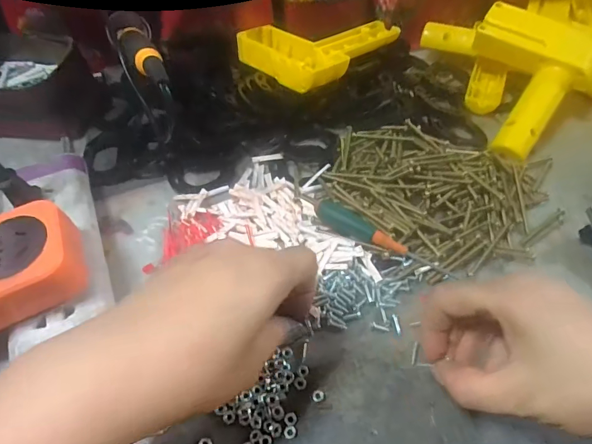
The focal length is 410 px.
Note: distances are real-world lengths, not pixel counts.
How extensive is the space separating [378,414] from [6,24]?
0.465 metres

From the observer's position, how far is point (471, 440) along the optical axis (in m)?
0.241

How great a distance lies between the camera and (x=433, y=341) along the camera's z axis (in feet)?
0.772

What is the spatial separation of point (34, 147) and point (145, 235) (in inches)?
6.11

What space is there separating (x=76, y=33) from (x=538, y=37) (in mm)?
447

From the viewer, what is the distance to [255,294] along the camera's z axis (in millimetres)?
180

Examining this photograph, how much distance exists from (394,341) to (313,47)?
0.279 meters

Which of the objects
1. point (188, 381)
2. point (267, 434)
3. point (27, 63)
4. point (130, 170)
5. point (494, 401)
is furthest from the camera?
point (27, 63)

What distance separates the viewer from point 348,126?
0.391 metres

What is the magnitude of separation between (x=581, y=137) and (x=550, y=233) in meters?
0.143

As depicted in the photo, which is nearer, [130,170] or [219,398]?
[219,398]

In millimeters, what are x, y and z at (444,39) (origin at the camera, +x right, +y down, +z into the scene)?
(162, -199, 450)

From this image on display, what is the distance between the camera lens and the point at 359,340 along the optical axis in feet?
0.911

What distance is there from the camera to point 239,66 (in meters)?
0.423

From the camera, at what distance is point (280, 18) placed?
1.431 feet

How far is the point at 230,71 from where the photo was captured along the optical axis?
1.357 feet

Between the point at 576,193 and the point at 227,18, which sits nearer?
the point at 576,193

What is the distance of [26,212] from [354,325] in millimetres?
220

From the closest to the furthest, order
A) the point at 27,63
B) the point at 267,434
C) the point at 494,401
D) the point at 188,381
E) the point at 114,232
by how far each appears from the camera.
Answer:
the point at 188,381
the point at 494,401
the point at 267,434
the point at 114,232
the point at 27,63

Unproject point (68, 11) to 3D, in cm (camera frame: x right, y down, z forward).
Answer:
(-21.8, -20.2, 39.4)

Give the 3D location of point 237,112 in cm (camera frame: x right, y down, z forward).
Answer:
(-5.5, -10.4, 38.9)

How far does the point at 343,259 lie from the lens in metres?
0.303

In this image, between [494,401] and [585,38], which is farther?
[585,38]
